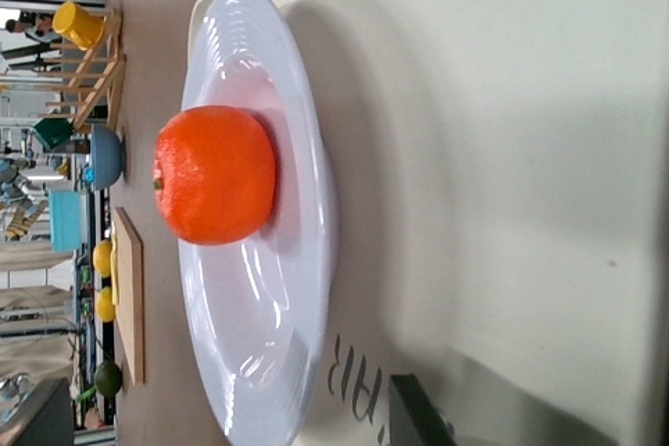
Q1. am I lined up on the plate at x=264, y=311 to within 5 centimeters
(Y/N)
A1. Y

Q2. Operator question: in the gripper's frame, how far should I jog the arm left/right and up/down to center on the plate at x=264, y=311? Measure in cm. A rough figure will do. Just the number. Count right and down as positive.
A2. 1, 3

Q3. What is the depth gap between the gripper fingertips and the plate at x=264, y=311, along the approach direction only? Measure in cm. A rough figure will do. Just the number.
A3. 14

